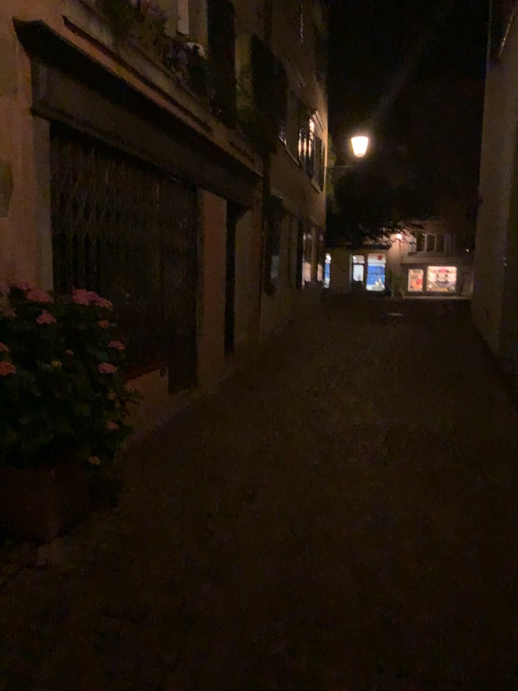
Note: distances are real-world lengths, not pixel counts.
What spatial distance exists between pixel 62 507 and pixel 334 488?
1.70 meters

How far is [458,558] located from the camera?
9.35 feet

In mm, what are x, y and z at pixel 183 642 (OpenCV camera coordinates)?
(-296, 1209, 2285)

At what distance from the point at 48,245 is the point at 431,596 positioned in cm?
281

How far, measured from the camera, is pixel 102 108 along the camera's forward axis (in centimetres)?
398

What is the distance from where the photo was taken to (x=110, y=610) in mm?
2469

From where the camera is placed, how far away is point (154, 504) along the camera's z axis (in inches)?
136

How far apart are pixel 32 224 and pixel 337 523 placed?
2.45 m

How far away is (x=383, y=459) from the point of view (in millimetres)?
4273

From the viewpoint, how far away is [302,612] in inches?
97.2

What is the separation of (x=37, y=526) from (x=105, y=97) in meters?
2.83

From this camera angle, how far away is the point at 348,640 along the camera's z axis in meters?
2.29

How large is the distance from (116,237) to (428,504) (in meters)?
2.94

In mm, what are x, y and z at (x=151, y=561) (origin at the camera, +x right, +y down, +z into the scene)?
(-528, 1103, 2842)

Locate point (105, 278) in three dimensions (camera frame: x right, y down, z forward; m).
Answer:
(-1.14, -0.45, 4.30)

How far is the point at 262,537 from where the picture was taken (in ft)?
10.3

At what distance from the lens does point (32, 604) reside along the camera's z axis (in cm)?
248

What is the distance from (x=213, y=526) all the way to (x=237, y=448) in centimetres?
127
